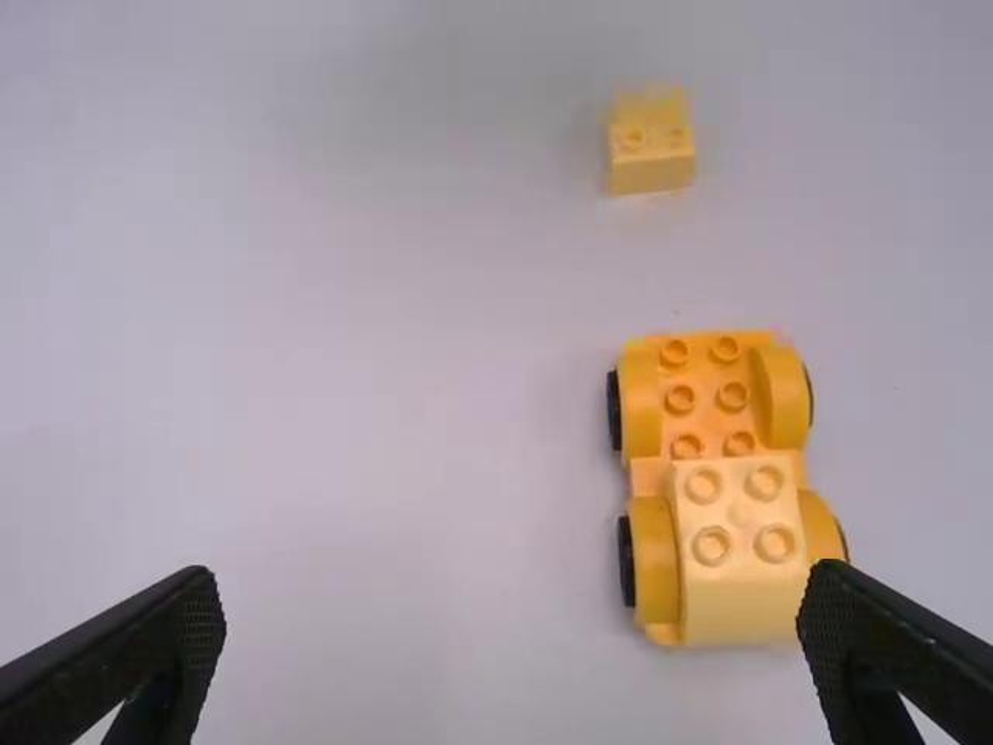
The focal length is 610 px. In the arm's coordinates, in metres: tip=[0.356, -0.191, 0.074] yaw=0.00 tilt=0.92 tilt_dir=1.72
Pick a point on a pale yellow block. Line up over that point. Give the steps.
Pale yellow block: pixel (736, 505)
Where the gripper would land: (578, 634)
Error right in the picture ≈ 0.047 m
Error up in the picture ≈ 0.029 m
Picture right, in the arm's axes = (cos(yaw), sin(yaw)) = (cos(0.00), sin(0.00)) = (1.000, 0.000)
Picture up, in the arm's axes = (-sin(yaw), cos(yaw)) = (0.000, 1.000)
Move = error right × picture right + error up × picture up = 0.047 × (1.000, 0.000) + 0.029 × (0.000, 1.000) = (0.047, 0.029) m
Target = tip + move = (0.356, -0.191) + (0.047, 0.029) = (0.403, -0.162) m
Length of the move = √(0.047² + 0.029²) = 0.055 m
Lined up already (within 0.02 m)? 0.055 ≥ 0.02, so no
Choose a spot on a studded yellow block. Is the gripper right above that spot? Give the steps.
Studded yellow block: pixel (649, 132)
Where the gripper would land: (578, 634)
Error right in the picture ≈ 0.039 m
Error up in the picture ≈ 0.183 m
Picture right, in the arm's axes = (cos(yaw), sin(yaw)) = (cos(0.00), sin(0.00)) = (1.000, 0.000)
Picture up, in the arm's axes = (-sin(yaw), cos(yaw)) = (0.000, 1.000)
Move = error right × picture right + error up × picture up = 0.039 × (1.000, 0.000) + 0.183 × (0.000, 1.000) = (0.039, 0.183) m
Target = tip + move = (0.356, -0.191) + (0.039, 0.183) = (0.395, -0.008) m
Length of the move = √(0.039² + 0.183²) = 0.187 m
Lined up (within 0.02 m)? 0.187 ≥ 0.02, so no
